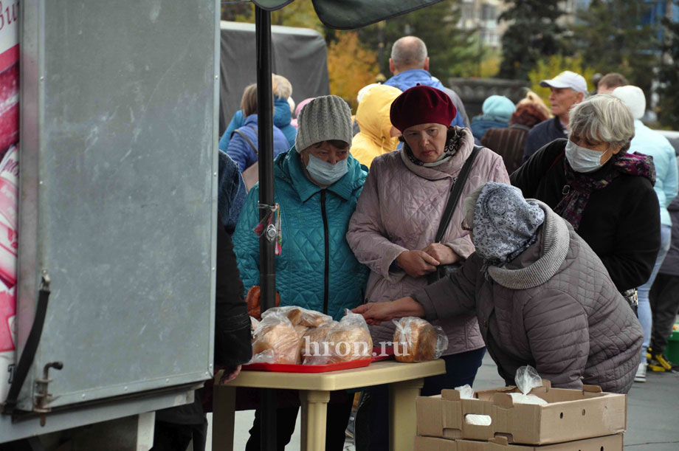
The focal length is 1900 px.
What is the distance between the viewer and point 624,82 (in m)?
14.9

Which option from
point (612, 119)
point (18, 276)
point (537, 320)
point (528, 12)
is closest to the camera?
point (18, 276)

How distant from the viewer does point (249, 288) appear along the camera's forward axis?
7.34m

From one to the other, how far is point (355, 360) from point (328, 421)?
1378 millimetres

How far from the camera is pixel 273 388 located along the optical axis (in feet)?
21.1

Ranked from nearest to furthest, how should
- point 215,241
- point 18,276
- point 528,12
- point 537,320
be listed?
point 18,276, point 215,241, point 537,320, point 528,12

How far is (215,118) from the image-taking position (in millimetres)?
5109

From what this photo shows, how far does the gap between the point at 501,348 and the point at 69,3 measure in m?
2.73

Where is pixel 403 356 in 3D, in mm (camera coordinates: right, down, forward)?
(221, 455, 6586)

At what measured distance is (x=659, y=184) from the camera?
13250 millimetres

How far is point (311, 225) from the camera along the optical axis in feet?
23.8

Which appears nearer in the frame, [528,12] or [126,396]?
[126,396]

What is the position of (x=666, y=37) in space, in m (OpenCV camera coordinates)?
(11.42, -6.58, 66.44)

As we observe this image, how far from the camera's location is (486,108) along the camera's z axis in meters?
17.6

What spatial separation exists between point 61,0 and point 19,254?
0.59 m

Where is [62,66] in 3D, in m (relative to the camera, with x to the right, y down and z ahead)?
(-0.63, -0.36, 4.34)

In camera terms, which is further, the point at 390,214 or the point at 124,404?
the point at 390,214

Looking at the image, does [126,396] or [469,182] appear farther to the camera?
[469,182]

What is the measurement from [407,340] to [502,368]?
0.43m

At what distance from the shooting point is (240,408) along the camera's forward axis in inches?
292

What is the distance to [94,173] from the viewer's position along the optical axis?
451 centimetres

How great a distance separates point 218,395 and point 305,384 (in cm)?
111

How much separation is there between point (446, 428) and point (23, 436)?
6.28ft
